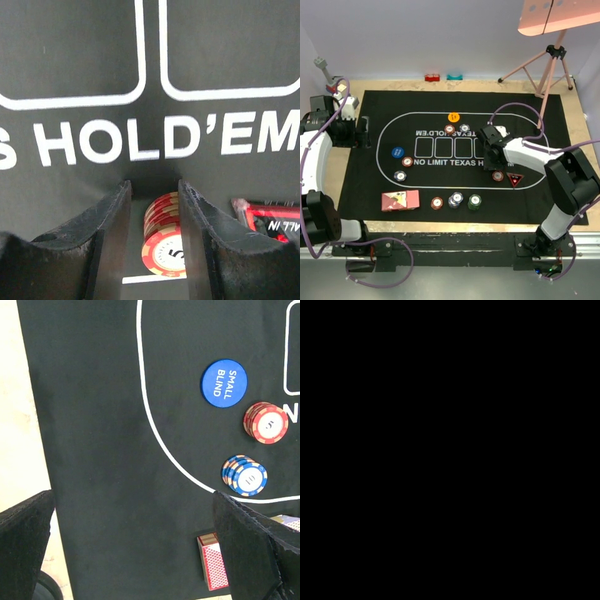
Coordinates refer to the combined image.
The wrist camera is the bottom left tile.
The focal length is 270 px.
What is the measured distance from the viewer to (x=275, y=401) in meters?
0.293

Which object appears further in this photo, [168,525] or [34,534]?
[168,525]

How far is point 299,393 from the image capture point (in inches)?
11.56

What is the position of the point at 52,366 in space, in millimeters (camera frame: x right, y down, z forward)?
(-93, -80, 257)

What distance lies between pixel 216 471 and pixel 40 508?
221mm

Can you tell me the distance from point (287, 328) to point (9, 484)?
0.330 metres

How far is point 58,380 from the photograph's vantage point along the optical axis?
0.855ft

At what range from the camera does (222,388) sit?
27.8cm

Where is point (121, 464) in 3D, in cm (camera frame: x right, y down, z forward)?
(-3.0, 1.6, 29.0)

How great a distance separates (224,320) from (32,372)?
0.193 m

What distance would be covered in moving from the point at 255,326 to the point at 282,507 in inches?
8.28

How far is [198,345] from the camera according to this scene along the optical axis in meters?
0.268

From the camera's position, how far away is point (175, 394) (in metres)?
0.278

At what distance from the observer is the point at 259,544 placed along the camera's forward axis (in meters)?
0.090

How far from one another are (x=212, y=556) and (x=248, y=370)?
21.0cm

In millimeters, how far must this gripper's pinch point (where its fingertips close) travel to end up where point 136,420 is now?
143

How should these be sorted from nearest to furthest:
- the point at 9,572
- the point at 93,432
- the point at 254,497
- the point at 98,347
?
the point at 9,572, the point at 98,347, the point at 93,432, the point at 254,497

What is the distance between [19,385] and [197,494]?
8.68 inches

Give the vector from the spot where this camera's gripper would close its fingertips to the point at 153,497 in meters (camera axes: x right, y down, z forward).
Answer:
(0.013, 0.028, 0.157)

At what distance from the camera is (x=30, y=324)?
24.5cm

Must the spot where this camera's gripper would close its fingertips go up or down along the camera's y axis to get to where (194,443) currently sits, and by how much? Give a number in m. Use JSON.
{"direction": "up", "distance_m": 0.032}

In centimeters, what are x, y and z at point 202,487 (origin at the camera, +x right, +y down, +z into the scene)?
(6.0, 4.4, 30.9)

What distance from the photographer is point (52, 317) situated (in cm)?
24.6

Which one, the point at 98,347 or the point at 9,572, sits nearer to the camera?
the point at 9,572

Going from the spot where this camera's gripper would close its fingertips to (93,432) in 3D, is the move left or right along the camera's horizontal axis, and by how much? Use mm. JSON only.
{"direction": "left", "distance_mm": 49}

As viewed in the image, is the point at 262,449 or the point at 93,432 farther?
the point at 262,449

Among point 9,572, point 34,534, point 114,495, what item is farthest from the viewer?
point 114,495
